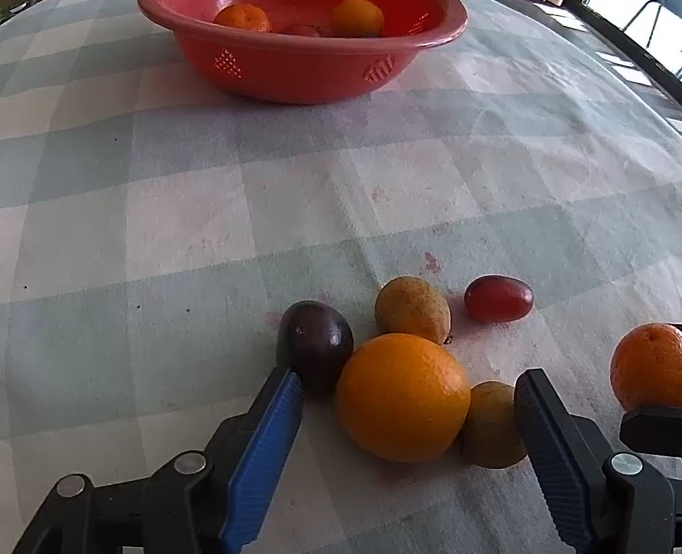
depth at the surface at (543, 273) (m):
0.185
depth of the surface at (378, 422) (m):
0.115
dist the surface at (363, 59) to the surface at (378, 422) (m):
0.159
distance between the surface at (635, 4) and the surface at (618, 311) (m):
2.772
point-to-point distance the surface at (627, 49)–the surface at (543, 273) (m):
2.505
